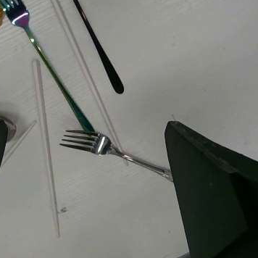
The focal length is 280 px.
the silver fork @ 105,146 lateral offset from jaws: 1.7cm right.
